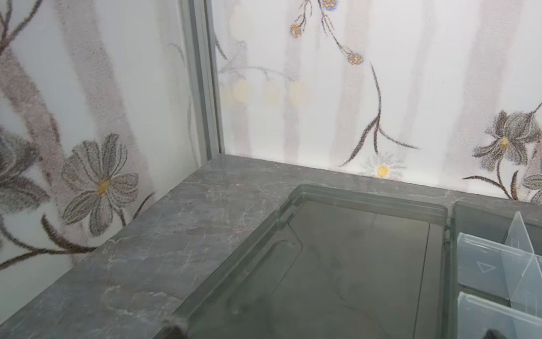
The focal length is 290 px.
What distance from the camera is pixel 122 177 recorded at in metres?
0.401

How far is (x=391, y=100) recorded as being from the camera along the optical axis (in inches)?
17.21

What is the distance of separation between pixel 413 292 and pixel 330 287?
0.077m

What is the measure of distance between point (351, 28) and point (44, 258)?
44.3 cm

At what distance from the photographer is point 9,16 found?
29.0 centimetres

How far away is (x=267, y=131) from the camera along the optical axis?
1.753ft

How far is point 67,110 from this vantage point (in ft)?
1.113

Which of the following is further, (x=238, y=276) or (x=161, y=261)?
(x=161, y=261)

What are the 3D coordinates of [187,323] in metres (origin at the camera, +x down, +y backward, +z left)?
(0.114, -0.248, 0.063)

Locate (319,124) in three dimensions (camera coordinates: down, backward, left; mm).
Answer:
(-72, -494, -86)

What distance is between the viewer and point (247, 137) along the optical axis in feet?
1.812

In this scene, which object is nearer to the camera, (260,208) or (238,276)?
(238,276)

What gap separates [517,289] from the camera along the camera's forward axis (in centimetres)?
22.5

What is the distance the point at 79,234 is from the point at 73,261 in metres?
0.026

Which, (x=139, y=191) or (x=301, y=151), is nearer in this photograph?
(x=139, y=191)

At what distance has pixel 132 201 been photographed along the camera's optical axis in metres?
0.415

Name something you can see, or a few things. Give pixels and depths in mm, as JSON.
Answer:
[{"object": "cells", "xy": [540, 286], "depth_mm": 194}, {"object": "lid", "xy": [333, 277], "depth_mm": 278}]

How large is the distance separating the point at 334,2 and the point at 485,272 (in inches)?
14.97
